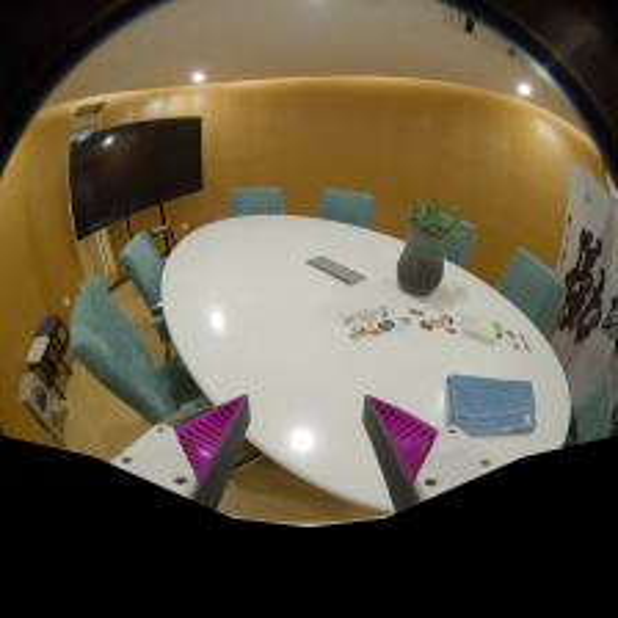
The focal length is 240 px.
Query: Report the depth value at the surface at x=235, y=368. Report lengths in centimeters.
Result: 62.9
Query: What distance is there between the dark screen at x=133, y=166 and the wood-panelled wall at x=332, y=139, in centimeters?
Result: 260.8
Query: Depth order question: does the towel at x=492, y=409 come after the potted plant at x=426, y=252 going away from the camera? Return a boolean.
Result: false
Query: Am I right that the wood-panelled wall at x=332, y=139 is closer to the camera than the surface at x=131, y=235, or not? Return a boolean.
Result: false
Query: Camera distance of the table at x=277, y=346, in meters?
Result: 0.706
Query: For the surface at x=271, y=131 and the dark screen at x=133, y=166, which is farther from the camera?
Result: surface at x=271, y=131
